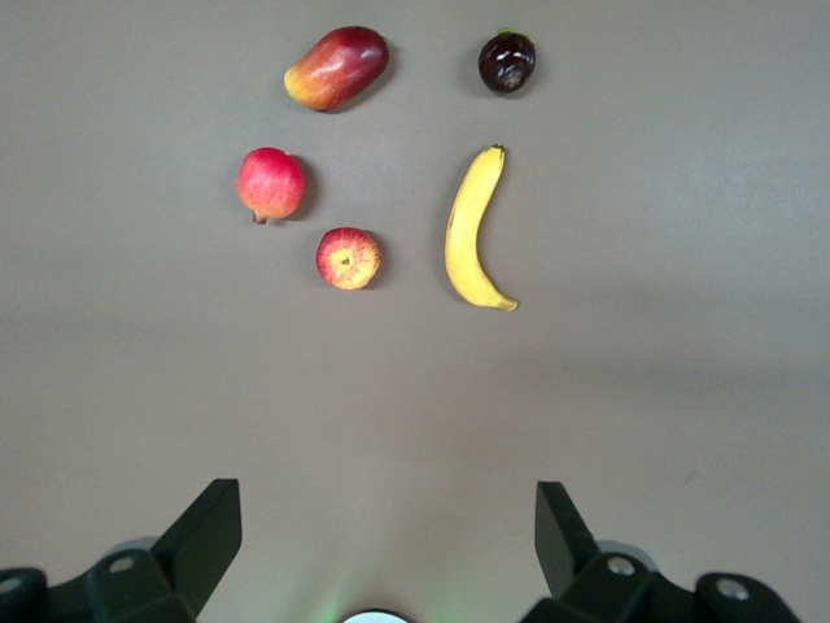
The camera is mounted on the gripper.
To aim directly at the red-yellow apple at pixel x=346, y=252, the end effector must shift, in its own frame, up.
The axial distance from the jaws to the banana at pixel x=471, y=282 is 43.0 cm.
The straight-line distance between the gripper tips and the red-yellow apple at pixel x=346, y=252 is 43.2 cm.
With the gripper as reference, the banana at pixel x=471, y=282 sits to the right.
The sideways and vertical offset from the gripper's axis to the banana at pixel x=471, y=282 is 7.0 cm to the right and 6.5 cm up.
